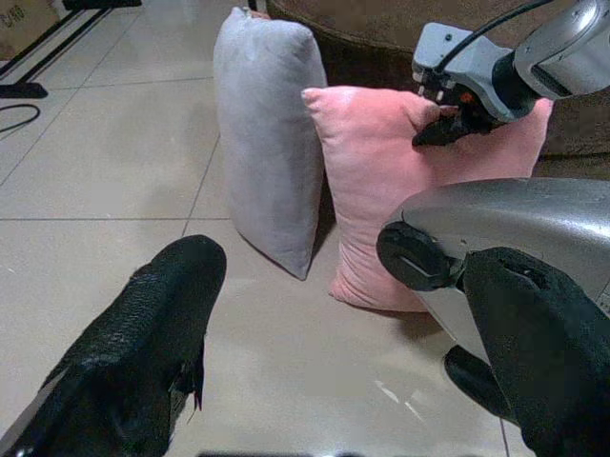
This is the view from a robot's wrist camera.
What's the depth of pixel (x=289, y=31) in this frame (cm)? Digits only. 50.9
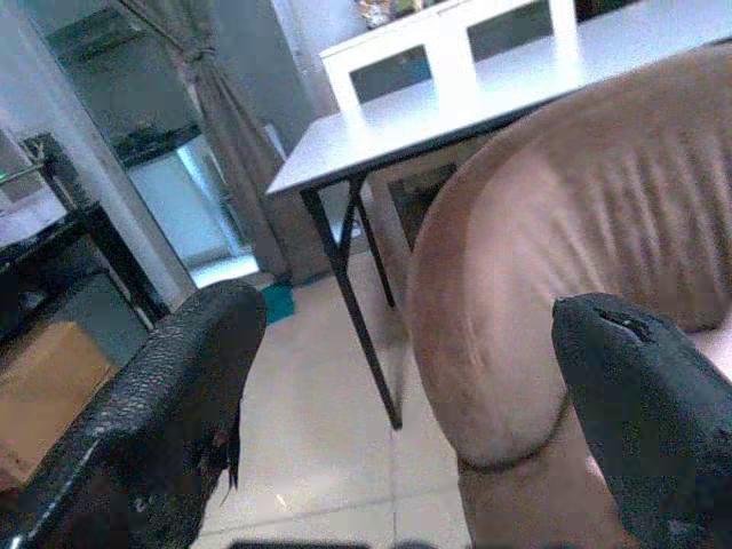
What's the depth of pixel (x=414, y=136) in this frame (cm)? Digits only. 85.1
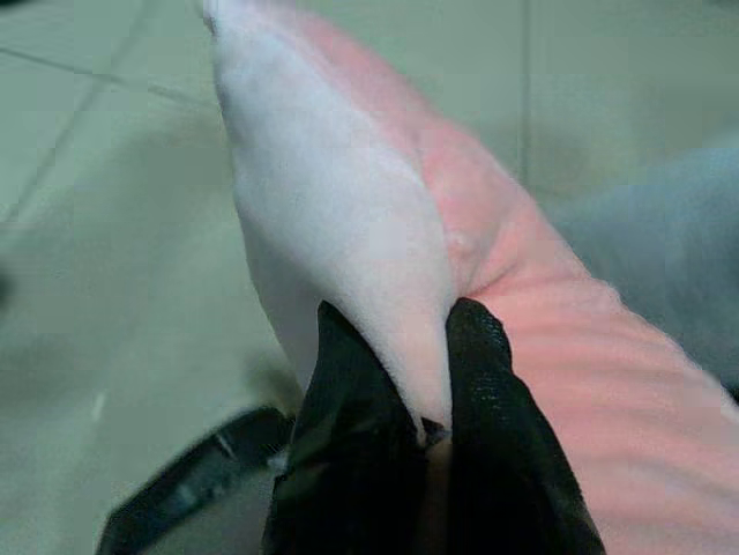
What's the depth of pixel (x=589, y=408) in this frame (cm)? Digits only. 9.7
